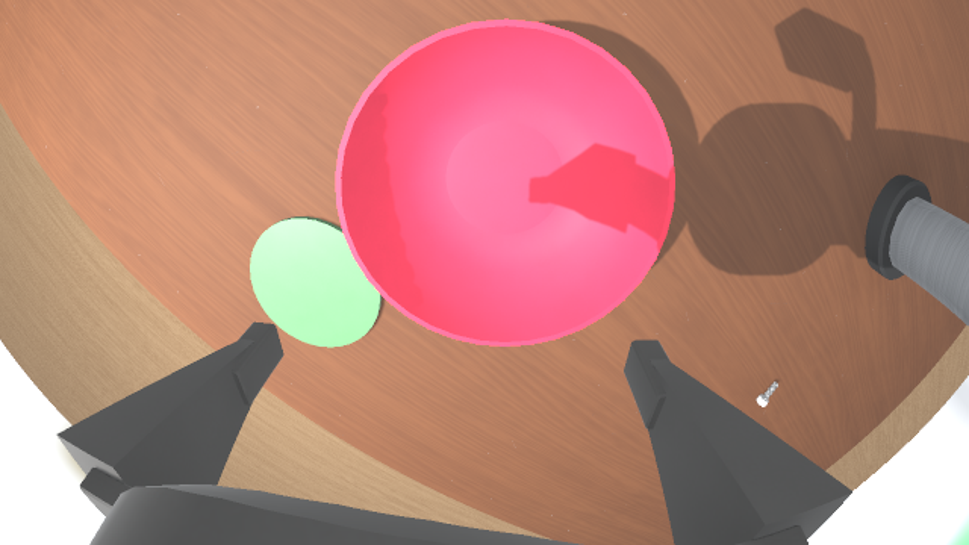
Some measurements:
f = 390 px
The sideways and vertical offset from the gripper's axis to the bowl at pixel 504,182 is 18 mm to the right and 17 mm up.
The lateral shift required before the jaws line up with the bolt at pixel 763,398 is 257 mm to the right.
In the plane at right angles to the fingers, the tool must move to align with the spot at pixel 563,85 by 46 mm to the right and 70 mm up.
The Euclidean distance from the gripper fingertips to the coaster at pixel 312,282 is 175 mm.
In the left-right direction, the spot at pixel 380,93 is displaced from the claw by 38 mm to the left.
The horizontal offset in the image from the tool tip to the spot at pixel 538,362 is 44 mm to the right.
Looking down the gripper's axis, the fingertips are behind the bowl at pixel 504,182 by 128 mm.
